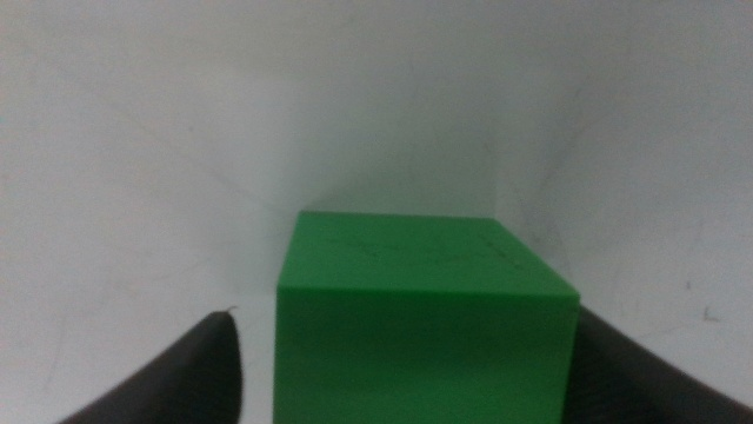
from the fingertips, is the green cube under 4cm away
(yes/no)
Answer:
Yes.
